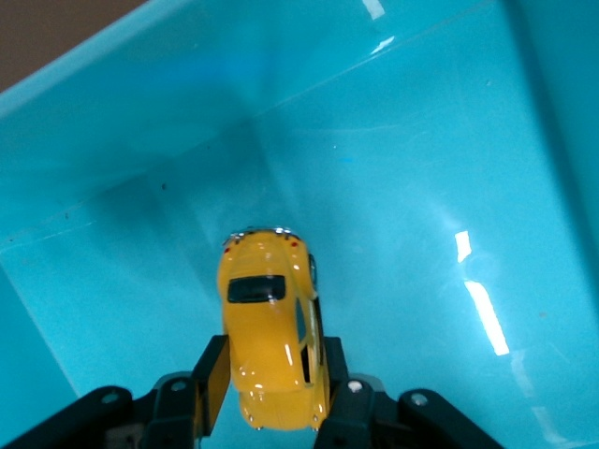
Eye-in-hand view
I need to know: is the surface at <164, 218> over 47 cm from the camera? No
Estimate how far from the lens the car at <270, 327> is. 14.6 cm
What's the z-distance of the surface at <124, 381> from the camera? 21.5 cm
